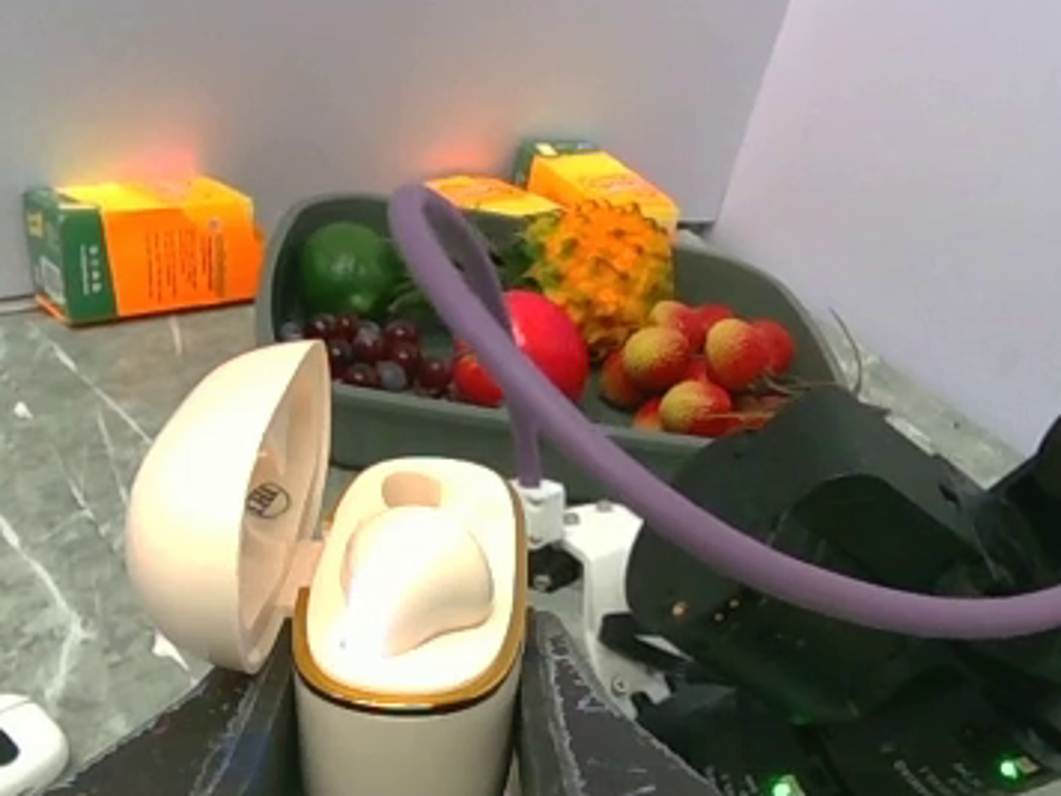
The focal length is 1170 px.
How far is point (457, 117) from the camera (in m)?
0.87
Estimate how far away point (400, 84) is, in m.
0.83
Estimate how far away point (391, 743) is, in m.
0.11
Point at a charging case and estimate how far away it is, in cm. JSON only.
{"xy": [406, 714], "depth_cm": 10.5}
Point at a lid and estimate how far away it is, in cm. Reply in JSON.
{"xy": [227, 490], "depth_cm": 10.5}
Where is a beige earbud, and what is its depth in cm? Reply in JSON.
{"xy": [421, 585], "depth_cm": 10.9}
